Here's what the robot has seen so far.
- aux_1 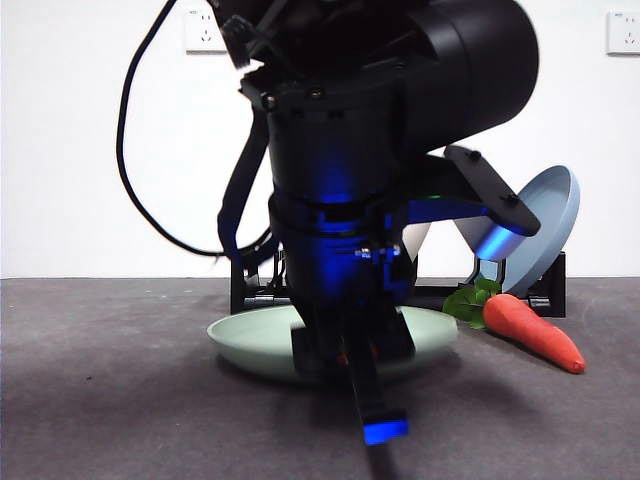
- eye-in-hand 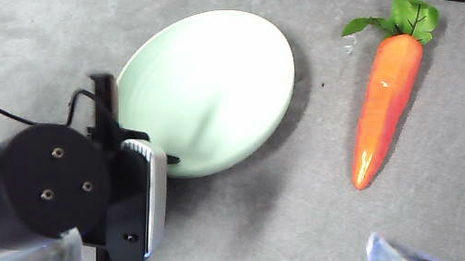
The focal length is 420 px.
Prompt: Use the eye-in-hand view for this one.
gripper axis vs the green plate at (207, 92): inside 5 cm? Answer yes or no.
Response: Yes

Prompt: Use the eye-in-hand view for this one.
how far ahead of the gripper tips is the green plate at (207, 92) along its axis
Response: Approx. 33.1 cm

